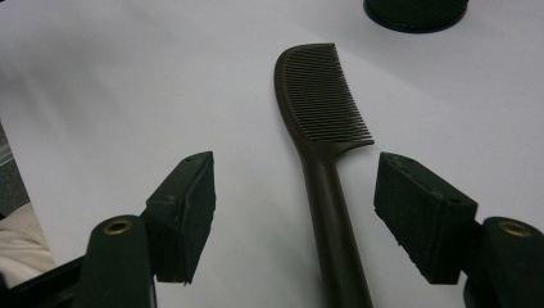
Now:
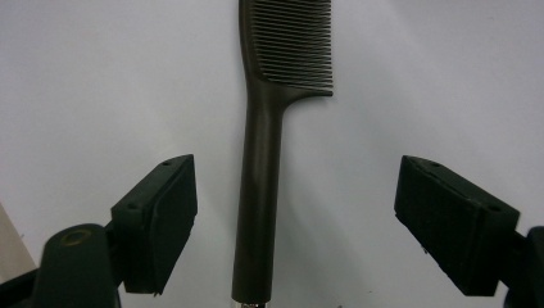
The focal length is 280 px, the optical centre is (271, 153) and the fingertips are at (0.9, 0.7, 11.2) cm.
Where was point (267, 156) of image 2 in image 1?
[333, 198]
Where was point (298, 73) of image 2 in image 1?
[338, 132]
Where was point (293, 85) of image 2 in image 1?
[336, 141]
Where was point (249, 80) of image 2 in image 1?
[297, 143]
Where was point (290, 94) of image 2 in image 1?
[337, 147]
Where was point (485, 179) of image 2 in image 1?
out of view
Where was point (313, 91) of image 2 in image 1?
[357, 143]
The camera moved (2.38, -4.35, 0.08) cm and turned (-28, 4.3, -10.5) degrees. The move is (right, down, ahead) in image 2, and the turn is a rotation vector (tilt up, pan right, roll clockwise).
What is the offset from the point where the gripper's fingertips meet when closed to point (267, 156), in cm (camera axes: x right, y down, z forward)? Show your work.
Match in image 1: (333, 198)
Lens distortion: small
Without the rotation = (333, 198) rotated by (28, -4.3, 10.5) degrees = (316, 68)
Disparity in y = 68 - 156 = -88 px
Pixels from centre = 68 - 153 = -85 px
Depth = (focal length × move down - pixels from centre × move ahead) / disparity = (280 × (-4.35) - (-85) × 0.08) / (-88) = (-1218 - (-6.8)) / (-88) = -1211.2 / (-88) = 13.8 cm
Right of the camera = (x - centre x) × depth / focal length = (267 - 271) × 13.8 / 280 = -0.2 cm
Down from the camera = (y - centre y) × depth / focal length = (156 - 153) × 13.8 / 280 = 0.1 cm
Offset = (right, down, depth) - fingertips = (-0.2, 0.1, 13.8) - (0.9, 0.7, 11.2) = (-1.1, -0.6, 2.6) cm
Is that point where the fingertips would close? no
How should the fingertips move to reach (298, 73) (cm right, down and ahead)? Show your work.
Match in image 1: (338, 132)
Lens distortion: small
Without the rotation = (338, 132) rotated by (28, -4.3, 10.5) degrees = (342, -7)
Disparity in y = -7 - 73 = -80 px
Pixels from centre = -7 - 153 = -160 px
Depth = (focal length × move down - pixels from centre × move ahead) / disparity = (280 × (-4.35) - (-160) × 0.08) / (-80) = (-1218 - (-12.8)) / (-80) = -1205.2 / (-80) = 15.1 cm
Right of the camera = (x - centre x) × depth / focal length = (298 - 271) × 15.1 / 280 = 1.5 cm
Down from the camera = (y - centre y) × depth / focal length = (73 - 153) × 15.1 / 280 = -4.3 cm
Offset = (right, down, depth) - fingertips = (1.5, -4.3, 15.1) - (0.9, 0.7, 11.2) = (0.6, -5.0, 3.9) cm
Is that point where the fingertips would close? no
